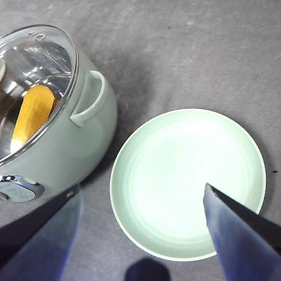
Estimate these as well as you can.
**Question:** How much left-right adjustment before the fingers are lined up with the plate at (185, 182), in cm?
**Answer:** Best guess: 5.7 centimeters to the right.

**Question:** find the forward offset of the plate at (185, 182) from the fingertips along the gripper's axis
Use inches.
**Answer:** Roughly 7.5 inches.

